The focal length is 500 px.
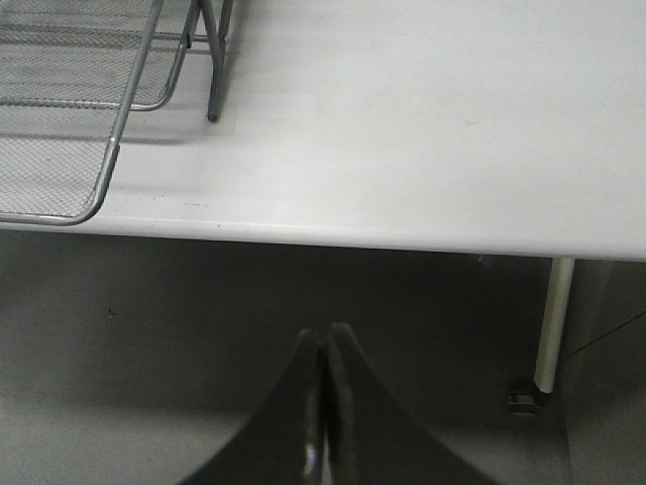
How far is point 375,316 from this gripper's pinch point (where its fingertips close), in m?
0.996

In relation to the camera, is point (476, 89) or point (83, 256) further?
point (83, 256)

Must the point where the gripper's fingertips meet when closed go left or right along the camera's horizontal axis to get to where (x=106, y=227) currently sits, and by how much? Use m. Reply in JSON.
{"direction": "left", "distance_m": 0.187}

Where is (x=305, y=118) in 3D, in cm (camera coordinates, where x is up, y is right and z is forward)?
(10.7, -1.4, 47.4)

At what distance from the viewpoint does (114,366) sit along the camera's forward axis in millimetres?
1092

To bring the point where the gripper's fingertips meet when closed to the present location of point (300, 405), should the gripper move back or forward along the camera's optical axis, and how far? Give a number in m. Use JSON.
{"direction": "back", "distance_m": 0.037}

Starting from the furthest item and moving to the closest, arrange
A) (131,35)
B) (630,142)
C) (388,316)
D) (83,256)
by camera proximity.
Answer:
(83,256)
(388,316)
(131,35)
(630,142)

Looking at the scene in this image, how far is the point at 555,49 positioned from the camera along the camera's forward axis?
510 mm

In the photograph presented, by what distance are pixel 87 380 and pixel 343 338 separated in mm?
1142

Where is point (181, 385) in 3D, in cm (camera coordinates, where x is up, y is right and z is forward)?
(-33.0, -29.7, 106.9)

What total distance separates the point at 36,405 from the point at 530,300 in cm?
108.3

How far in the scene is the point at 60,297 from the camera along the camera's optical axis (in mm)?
1162

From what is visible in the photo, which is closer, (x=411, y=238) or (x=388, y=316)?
(x=411, y=238)

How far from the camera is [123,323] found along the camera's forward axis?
44.39 inches

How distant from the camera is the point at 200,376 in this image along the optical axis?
3.524ft

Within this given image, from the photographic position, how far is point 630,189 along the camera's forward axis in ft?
1.420

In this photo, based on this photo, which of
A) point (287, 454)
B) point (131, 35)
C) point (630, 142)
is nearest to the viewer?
point (287, 454)

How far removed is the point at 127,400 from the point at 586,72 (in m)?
1.020

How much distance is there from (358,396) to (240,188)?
0.371 m

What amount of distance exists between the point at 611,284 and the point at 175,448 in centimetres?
85.7

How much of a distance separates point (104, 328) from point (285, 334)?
1.342 feet

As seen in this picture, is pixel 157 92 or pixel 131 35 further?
pixel 131 35

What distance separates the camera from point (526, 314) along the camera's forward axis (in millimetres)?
1078

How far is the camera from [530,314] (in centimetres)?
107.8

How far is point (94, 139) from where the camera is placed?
0.465 meters

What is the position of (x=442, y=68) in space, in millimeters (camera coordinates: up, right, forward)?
(163, 123, 501)

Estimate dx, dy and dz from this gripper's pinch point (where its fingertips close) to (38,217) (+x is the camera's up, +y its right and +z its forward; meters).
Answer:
(0.041, -0.196, 0.228)
